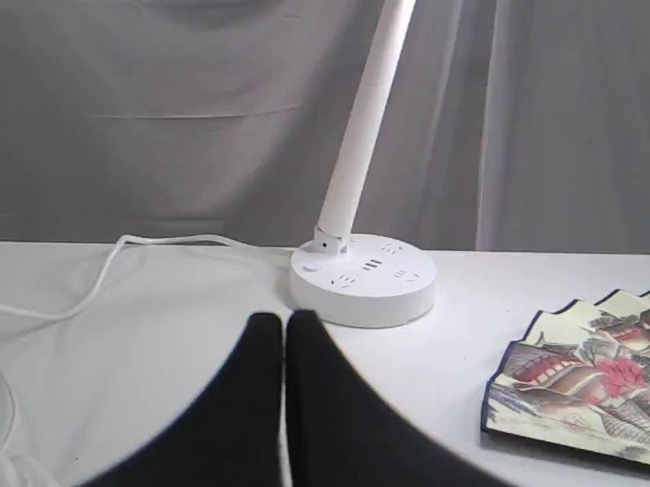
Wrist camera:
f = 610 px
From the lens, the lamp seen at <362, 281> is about 579mm away.
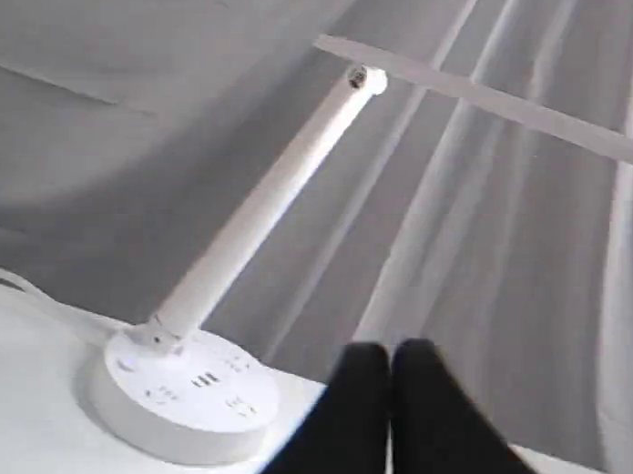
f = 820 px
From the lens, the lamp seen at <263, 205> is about 617mm away.
